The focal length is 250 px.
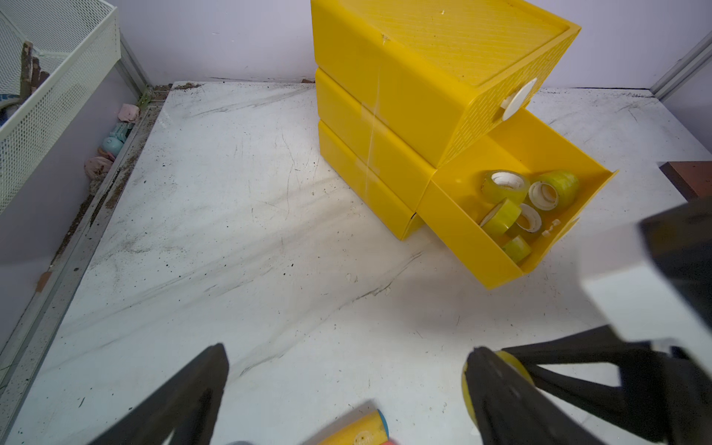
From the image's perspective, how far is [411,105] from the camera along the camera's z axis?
22.1 centimetres

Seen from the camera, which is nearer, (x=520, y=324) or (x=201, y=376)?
(x=201, y=376)

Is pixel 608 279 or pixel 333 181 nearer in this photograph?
pixel 608 279

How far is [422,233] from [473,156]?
0.125m

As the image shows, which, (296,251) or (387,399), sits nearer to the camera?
(387,399)

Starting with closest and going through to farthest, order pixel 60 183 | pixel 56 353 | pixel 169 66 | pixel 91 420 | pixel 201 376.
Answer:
pixel 201 376
pixel 91 420
pixel 56 353
pixel 60 183
pixel 169 66

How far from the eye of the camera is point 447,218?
0.260m

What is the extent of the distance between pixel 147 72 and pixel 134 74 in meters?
0.027

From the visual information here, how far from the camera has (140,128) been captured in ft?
1.568

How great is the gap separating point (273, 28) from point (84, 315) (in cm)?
51.0

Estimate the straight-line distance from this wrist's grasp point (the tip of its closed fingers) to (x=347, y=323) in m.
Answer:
0.230

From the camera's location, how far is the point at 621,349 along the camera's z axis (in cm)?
13.1

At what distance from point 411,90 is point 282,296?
0.878 feet

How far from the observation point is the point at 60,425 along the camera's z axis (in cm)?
25.3

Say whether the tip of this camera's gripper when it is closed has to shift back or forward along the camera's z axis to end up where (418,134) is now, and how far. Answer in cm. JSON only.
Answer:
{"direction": "forward", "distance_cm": 13.6}

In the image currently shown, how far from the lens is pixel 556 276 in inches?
14.18

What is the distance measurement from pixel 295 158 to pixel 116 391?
360mm

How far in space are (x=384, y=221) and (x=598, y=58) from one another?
0.615 metres

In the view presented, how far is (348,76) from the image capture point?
27.1 cm

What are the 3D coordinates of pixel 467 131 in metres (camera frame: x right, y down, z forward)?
(0.104, -0.073, 0.221)

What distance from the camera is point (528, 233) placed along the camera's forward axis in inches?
11.23

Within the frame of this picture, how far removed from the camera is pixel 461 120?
192mm

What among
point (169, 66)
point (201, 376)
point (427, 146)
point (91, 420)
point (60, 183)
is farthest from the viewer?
point (169, 66)

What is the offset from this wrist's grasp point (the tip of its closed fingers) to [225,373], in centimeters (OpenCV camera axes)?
(-4.7, 0.4, 0.0)

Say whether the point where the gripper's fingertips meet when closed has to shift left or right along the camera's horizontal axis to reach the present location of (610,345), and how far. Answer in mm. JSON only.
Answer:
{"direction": "right", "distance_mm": 140}

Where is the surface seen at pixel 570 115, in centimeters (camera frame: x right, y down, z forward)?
(48.1, -21.1, 54.4)

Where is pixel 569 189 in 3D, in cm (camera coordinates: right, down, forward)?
(25.2, -3.2, 28.7)
